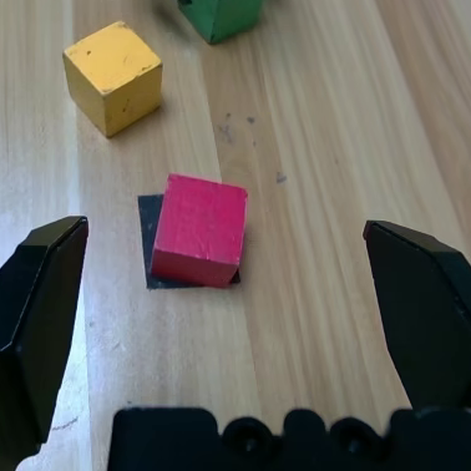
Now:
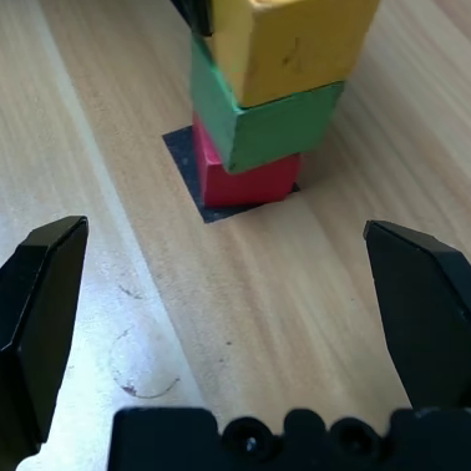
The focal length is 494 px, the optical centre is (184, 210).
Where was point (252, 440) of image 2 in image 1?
on the gripper
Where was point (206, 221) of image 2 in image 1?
[148, 286]
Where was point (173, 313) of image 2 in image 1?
[92, 360]
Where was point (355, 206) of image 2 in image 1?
[283, 312]
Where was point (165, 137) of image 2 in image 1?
[139, 198]
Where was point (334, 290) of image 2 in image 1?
[236, 383]
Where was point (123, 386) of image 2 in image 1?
hidden
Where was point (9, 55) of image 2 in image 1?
[31, 80]
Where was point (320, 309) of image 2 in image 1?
[218, 396]
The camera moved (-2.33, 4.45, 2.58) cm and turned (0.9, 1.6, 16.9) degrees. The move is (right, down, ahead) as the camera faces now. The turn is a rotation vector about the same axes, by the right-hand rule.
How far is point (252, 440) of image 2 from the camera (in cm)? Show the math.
Match in image 1: it moves with the camera, so can't triangulate
Estimated depth: about 6.4 cm
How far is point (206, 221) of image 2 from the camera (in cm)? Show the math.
Match in image 1: (148, 286)
Lens distortion: small
Corrected for the turn = (148, 286) rotated by (-0.9, -1.6, -16.9) degrees = (159, 303)
Parallax in y = 303 - 221 = 82 px
Pixels from centre = 303 - 210 = 93 px
Depth = (focal length * move down - pixels from centre * move ahead) / parallax = (494 * 4.45 - 93 * 2.58) / 82 = (2198.3 - 239.94) / 82 = 1958.36 / 82 = 23.9 cm
